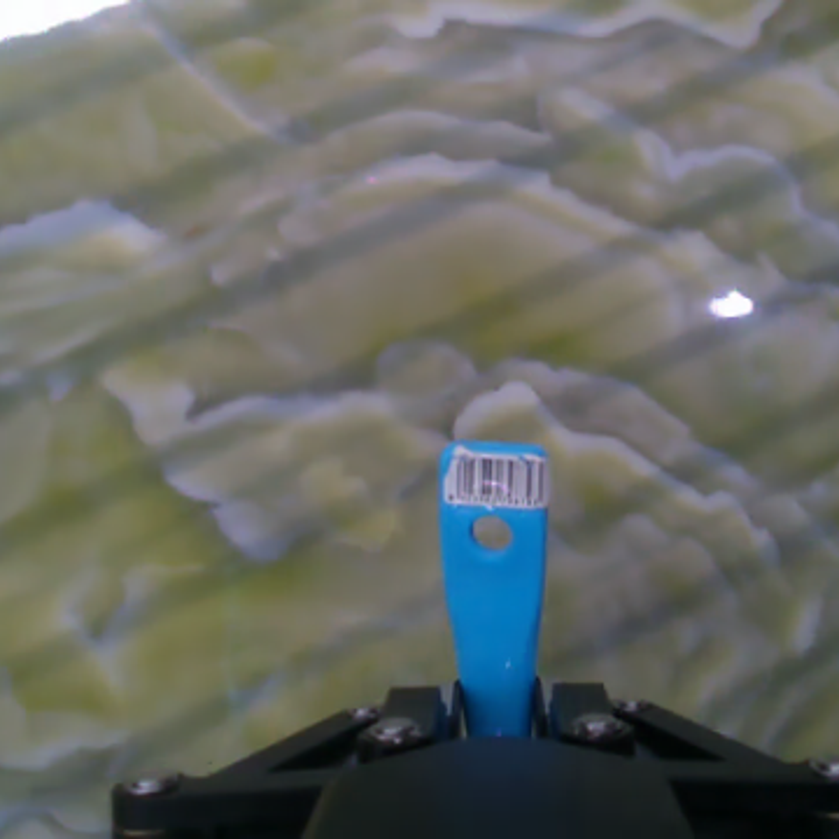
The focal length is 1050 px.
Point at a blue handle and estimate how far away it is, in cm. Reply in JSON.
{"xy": [492, 474], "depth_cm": 16.0}
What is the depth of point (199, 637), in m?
0.344
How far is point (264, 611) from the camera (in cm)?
34.7
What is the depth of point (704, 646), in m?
0.369
